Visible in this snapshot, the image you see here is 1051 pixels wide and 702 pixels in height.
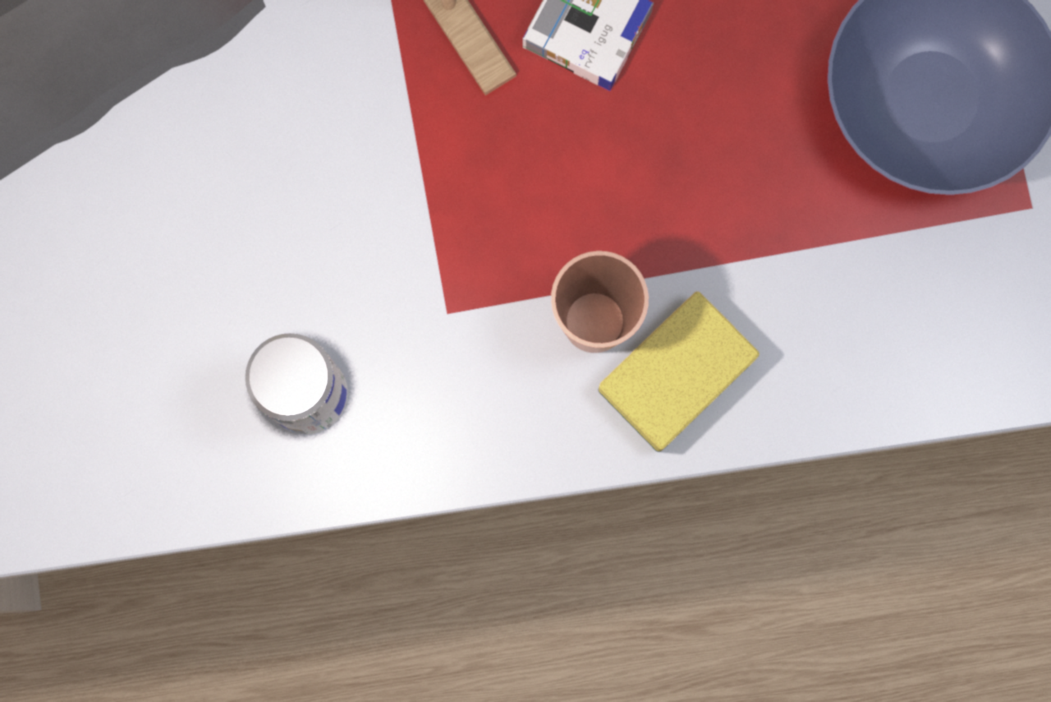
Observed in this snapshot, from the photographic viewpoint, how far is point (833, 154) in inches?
60.31

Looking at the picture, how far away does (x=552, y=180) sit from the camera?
60.22 inches

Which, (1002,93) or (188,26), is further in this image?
(1002,93)

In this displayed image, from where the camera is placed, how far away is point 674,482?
2.109m

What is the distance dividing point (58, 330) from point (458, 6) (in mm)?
423

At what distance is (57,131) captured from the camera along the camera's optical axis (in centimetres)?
131.8

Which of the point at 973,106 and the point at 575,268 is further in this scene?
the point at 973,106

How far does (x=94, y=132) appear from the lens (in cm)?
153.7

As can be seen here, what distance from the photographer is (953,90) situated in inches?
60.42

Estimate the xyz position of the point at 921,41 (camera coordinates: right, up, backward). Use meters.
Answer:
(0.329, 0.257, -1.539)

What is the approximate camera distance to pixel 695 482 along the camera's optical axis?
6.918ft

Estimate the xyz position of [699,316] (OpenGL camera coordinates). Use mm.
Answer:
(139, 27, -1480)

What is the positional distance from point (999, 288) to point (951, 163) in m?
0.110

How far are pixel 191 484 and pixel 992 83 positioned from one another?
0.734m

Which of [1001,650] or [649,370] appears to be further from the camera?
[1001,650]

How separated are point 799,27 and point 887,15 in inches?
2.87

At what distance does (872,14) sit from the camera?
1514mm
